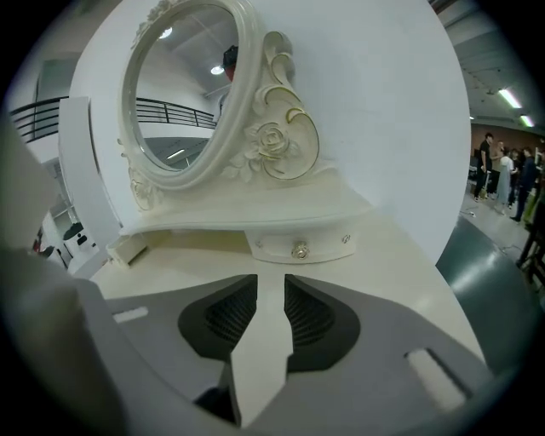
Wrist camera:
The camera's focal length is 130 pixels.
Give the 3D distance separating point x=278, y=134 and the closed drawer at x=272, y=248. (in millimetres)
Close to 199mm.
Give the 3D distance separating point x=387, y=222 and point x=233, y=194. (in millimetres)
Close to 364mm.
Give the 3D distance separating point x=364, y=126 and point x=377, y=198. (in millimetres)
Close to 181mm.
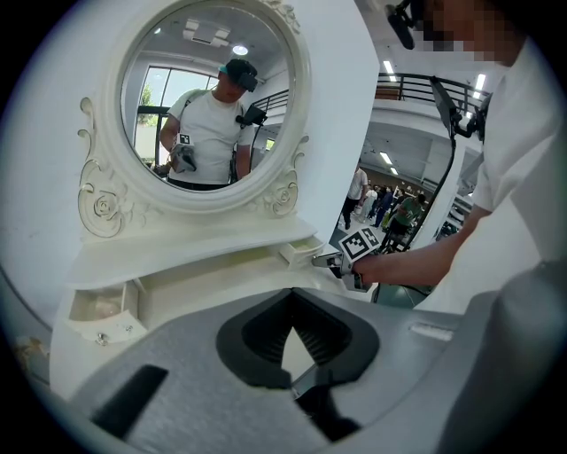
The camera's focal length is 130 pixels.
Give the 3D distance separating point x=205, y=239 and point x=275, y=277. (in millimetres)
Close to 231mm.
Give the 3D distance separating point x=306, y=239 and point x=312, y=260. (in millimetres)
Close to 112mm.
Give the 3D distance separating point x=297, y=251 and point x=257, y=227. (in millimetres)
Close to 158mm.
